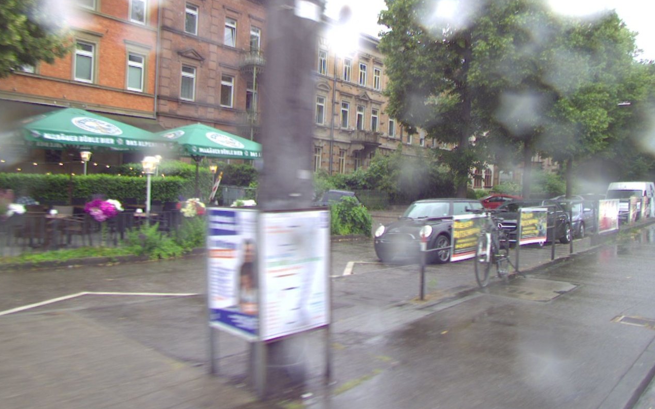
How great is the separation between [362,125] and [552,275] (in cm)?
3484

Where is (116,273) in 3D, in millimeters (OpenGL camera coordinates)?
(-3797, -1191, -8970)

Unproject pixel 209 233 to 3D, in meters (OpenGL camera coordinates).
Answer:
(-0.92, -0.21, -3.93)

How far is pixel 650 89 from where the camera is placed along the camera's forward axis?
1707 inches

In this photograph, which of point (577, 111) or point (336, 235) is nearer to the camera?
point (336, 235)

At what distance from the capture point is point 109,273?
894 cm

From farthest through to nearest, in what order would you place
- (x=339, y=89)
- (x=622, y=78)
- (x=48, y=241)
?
(x=622, y=78) > (x=339, y=89) > (x=48, y=241)

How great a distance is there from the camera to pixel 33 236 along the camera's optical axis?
10.8m

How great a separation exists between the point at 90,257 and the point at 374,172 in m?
23.9

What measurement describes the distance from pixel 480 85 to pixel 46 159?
21.0 metres

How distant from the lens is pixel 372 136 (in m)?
41.5

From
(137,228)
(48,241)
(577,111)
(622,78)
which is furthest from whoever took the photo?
(622,78)

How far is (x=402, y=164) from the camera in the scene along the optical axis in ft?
112

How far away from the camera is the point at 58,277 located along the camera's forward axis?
8.69 metres

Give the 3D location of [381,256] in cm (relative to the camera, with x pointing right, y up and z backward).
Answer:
(125, -117, -1231)

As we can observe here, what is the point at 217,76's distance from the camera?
2990 centimetres

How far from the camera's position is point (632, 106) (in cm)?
4337

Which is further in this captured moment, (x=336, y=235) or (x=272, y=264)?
(x=336, y=235)

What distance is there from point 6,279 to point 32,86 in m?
17.0

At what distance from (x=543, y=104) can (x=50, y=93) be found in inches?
879

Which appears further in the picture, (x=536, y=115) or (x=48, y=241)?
(x=536, y=115)

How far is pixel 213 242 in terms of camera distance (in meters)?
3.85

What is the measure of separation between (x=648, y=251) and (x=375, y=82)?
115ft
